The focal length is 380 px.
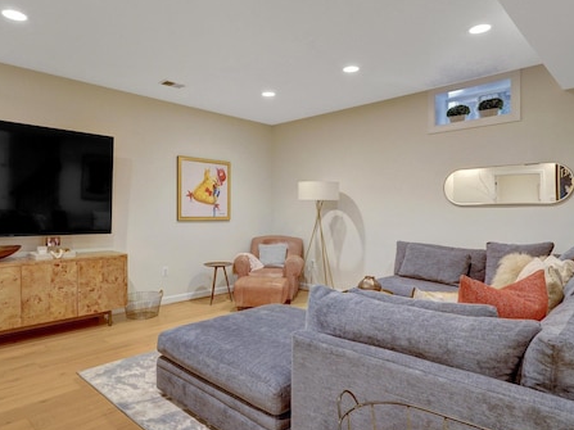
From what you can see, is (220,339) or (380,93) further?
(380,93)

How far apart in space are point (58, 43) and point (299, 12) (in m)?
1.95

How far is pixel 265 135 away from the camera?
19.6ft

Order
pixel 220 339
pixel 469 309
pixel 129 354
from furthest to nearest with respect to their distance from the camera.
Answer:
pixel 129 354 > pixel 220 339 > pixel 469 309

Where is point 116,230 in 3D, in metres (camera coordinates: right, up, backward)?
(-1.91, -0.17, -4.26)

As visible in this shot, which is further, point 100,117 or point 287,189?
point 287,189

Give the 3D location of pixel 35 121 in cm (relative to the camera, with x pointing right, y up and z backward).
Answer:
(-243, 90, -370)

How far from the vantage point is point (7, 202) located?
11.2 ft

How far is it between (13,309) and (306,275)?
11.6ft

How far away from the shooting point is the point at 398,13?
2.59 m

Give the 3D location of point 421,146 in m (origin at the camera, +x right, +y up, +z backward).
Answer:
(1.53, 0.77, -4.43)

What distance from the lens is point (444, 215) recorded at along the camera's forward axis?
4.24 meters

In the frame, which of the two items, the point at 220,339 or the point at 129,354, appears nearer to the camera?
the point at 220,339

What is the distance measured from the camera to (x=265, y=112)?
518 centimetres

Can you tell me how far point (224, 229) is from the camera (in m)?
5.38

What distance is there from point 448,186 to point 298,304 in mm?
2197

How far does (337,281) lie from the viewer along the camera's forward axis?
521 centimetres

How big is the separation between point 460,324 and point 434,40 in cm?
250

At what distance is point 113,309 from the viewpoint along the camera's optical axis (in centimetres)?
405

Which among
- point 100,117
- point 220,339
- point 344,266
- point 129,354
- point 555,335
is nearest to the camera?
point 555,335

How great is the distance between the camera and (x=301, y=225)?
5646mm

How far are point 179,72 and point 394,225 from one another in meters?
2.92

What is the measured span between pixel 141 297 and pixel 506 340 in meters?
4.03
